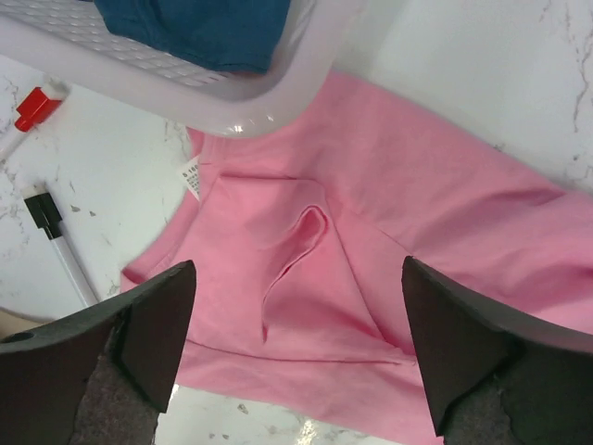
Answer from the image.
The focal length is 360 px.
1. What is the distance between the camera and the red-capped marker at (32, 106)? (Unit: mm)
about 238 millimetres
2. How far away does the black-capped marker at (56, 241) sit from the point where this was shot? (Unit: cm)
about 27 centimetres
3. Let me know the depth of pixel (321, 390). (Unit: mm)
about 289 millimetres
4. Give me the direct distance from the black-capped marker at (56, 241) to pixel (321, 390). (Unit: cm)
about 23 centimetres
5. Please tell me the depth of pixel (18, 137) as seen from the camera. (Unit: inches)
about 10 inches
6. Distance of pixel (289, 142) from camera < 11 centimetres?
no
